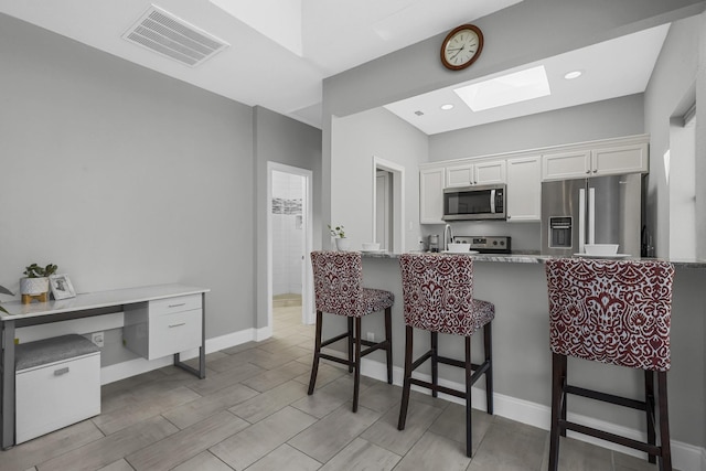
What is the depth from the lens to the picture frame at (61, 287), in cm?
237.3
